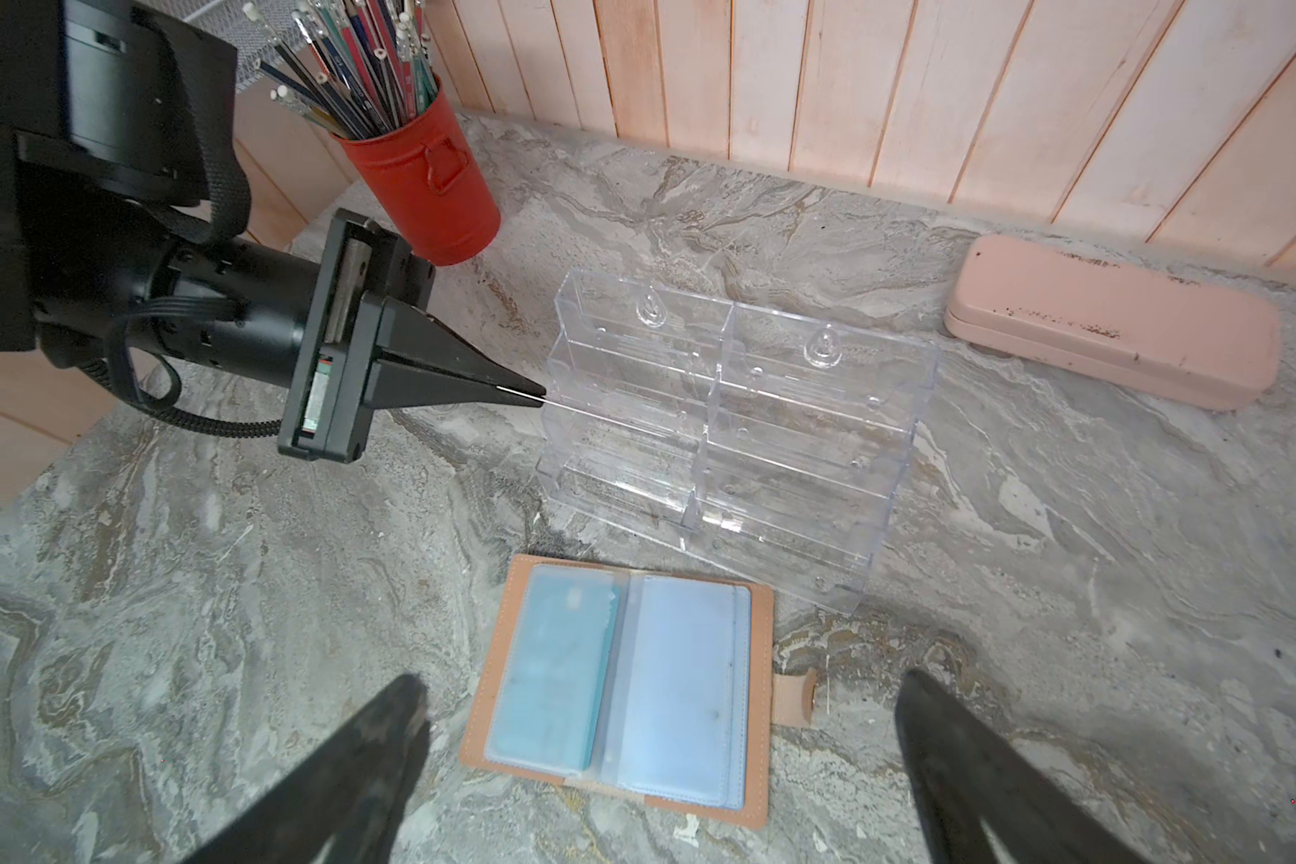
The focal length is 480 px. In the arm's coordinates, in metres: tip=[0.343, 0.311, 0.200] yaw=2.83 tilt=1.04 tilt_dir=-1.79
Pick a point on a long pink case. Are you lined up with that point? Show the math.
Long pink case: pixel (1183, 340)
Spot straight below the gripper: (722, 735)
Gap right in the picture ~ 0.283 m
Gap up in the picture ~ 0.186 m
Picture right, in the arm's axes = (cos(yaw), sin(yaw)) = (cos(2.83), sin(2.83)) = (-0.952, 0.307)
Picture up, in the arm's axes = (-sin(yaw), cos(yaw)) = (-0.307, -0.952)
Move = gap right * picture right + gap up * picture up = 0.283 * (-0.952, 0.307) + 0.186 * (-0.307, -0.952) = (-0.327, -0.090) m
Target = tip + move = (0.343, 0.311) + (-0.327, -0.090) = (0.016, 0.221) m
Length of the move = sqrt((-0.327)**2 + (-0.090)**2) = 0.339 m
Lined up (within 0.02 m)? 0.339 >= 0.02, so no
